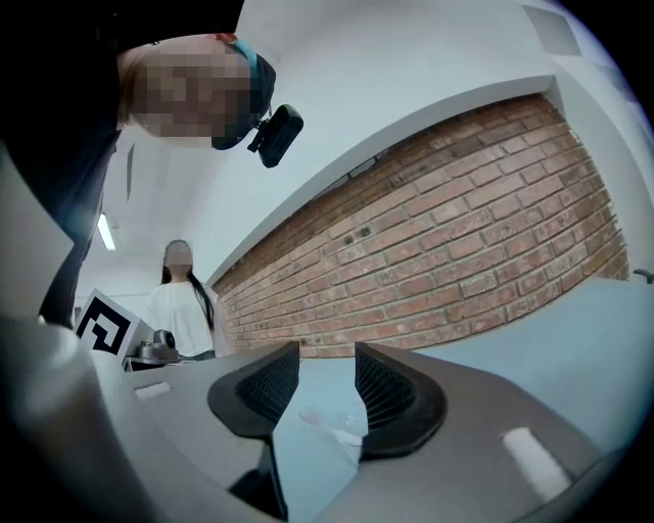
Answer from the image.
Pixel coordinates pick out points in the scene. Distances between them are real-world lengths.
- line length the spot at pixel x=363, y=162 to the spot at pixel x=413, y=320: 21 inches
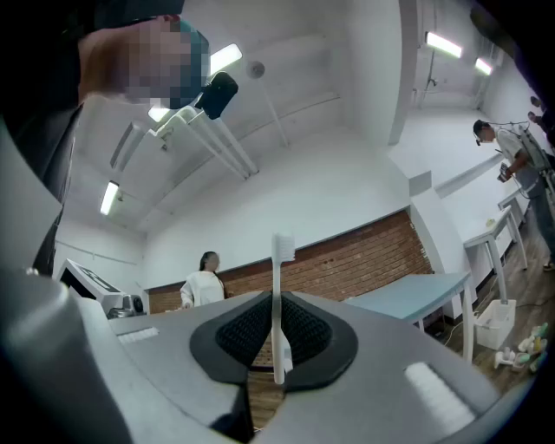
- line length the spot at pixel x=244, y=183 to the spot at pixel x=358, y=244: 69 inches
